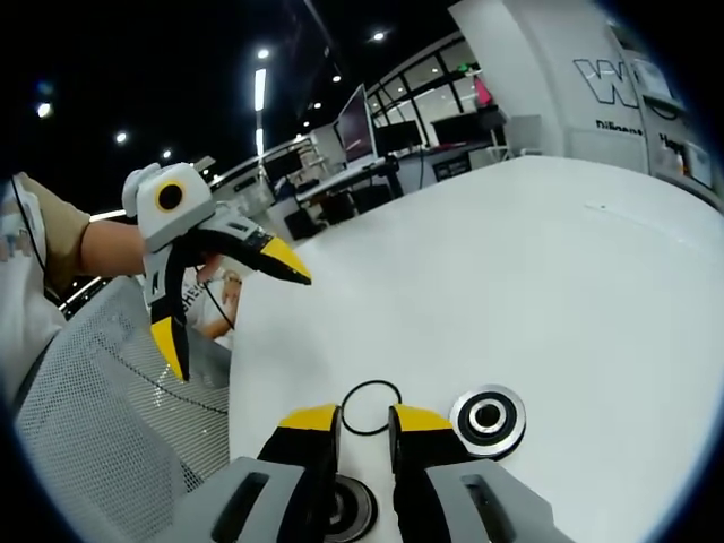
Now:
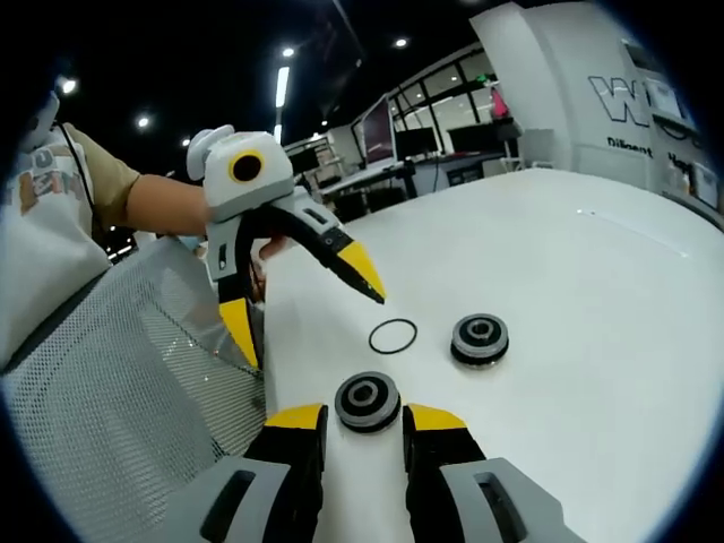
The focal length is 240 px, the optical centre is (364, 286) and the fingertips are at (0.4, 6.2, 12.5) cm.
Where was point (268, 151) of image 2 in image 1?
[187, 178]
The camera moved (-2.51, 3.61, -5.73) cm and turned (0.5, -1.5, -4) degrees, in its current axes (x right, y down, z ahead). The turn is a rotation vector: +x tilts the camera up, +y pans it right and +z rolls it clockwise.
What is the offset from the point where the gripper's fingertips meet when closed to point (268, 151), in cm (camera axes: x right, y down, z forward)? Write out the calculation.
Match in image 1: (187, 178)
Lens distortion: too large to triangulate
Estimated depth ≈ 15.1 cm
Right of the camera ≈ -7.3 cm
Down from the camera ≈ -10.3 cm
Offset = (right, down, depth) - fingertips = (-7.3, -10.3, 15.1) - (0.4, 6.2, 12.5) = (-7.7, -16.5, 2.6) cm
If I closed now, would that point be between the fingertips? no
